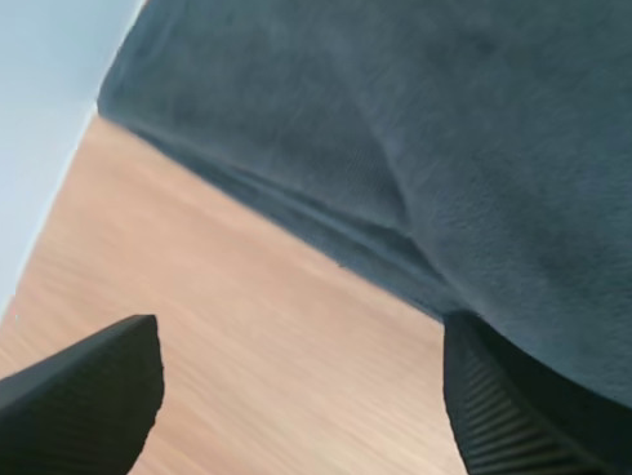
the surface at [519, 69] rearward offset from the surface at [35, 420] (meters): 0.125
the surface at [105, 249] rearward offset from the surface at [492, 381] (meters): 0.242
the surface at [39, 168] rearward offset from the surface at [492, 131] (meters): 0.114
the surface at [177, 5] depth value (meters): 0.301
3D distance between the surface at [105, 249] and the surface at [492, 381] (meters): 0.290
